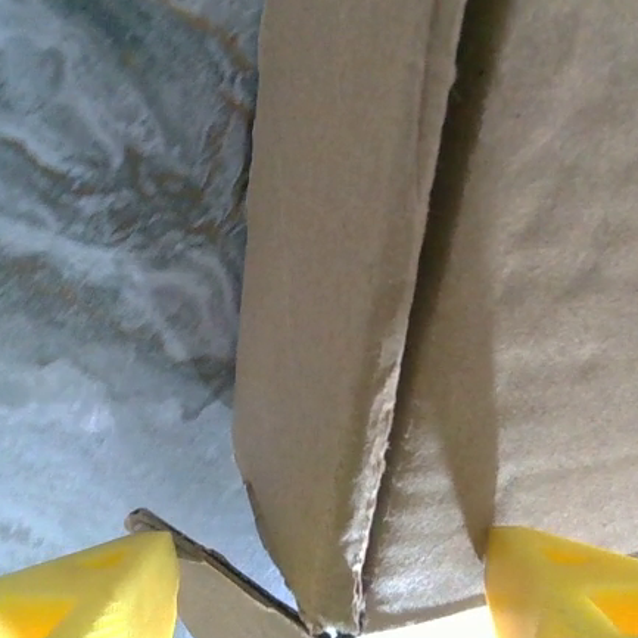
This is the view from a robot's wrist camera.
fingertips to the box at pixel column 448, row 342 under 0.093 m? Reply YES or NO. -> YES.
